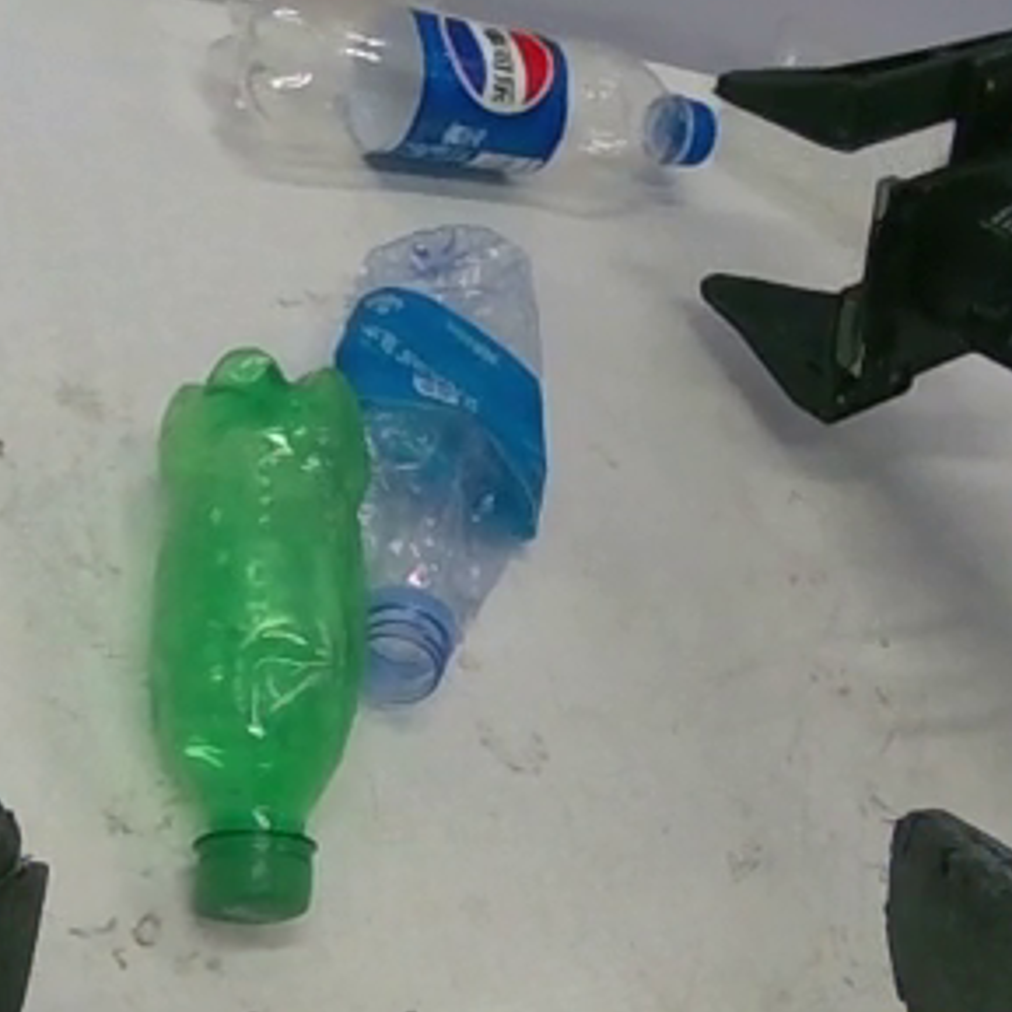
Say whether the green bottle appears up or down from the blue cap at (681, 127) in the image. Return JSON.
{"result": "down"}

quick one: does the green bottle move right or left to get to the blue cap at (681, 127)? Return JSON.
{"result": "right"}

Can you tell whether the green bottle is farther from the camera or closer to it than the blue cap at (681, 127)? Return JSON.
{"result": "closer"}

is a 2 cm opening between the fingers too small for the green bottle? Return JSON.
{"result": true}

